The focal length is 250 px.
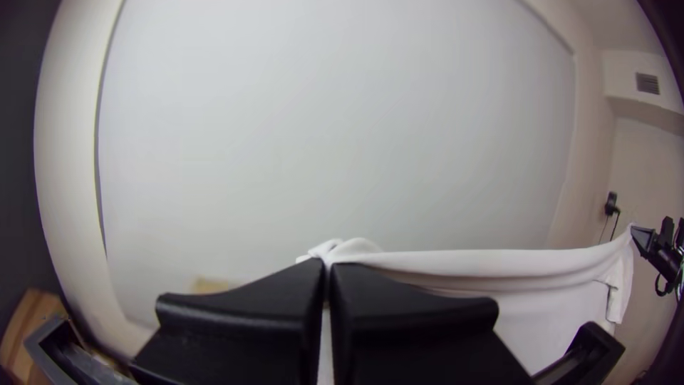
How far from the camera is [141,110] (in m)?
0.53

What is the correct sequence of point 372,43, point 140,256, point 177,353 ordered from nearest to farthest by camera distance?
point 177,353
point 372,43
point 140,256

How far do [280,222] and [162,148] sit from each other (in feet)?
1.29

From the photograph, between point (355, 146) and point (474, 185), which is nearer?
point (355, 146)

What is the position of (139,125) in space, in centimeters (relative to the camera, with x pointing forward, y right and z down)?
(53.6, -53.8, -20.1)

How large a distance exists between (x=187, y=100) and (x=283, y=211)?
400 millimetres

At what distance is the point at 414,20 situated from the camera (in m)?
0.52

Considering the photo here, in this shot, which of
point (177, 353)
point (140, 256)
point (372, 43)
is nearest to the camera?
point (177, 353)

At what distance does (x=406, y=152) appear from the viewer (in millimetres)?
636

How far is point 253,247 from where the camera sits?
660 mm

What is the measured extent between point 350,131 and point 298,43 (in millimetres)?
267

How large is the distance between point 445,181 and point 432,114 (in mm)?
202

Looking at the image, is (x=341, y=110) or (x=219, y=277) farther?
(x=219, y=277)

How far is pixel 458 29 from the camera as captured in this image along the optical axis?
0.53 m

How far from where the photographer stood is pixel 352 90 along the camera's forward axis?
1.892 feet

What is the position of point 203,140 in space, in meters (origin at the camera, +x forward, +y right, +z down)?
(0.572, -0.319, -0.142)

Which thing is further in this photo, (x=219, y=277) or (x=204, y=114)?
(x=219, y=277)

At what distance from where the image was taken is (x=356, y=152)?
2.046 ft

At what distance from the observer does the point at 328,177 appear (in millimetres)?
634

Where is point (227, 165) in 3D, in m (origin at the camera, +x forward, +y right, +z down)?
(0.596, -0.254, -0.079)

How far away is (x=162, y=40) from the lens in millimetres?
479

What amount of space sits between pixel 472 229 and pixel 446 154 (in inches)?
11.57

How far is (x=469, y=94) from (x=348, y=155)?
16.38 inches
